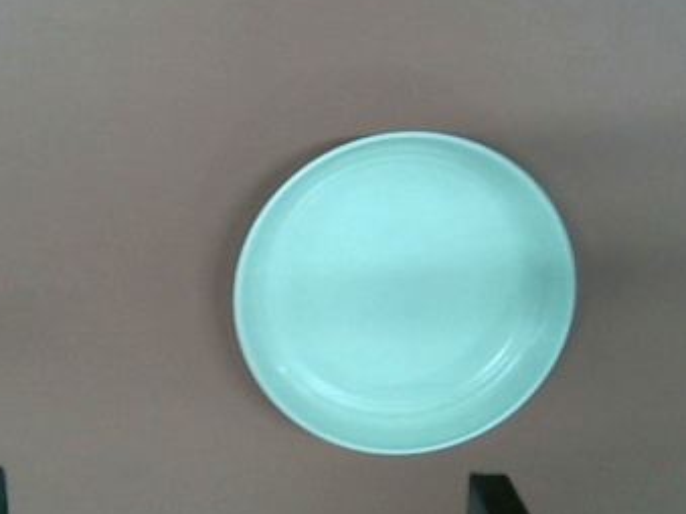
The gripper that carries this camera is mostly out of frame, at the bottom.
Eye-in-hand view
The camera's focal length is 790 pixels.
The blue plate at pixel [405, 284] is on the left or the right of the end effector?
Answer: right
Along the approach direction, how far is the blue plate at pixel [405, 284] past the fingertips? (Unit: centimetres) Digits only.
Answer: 30.8
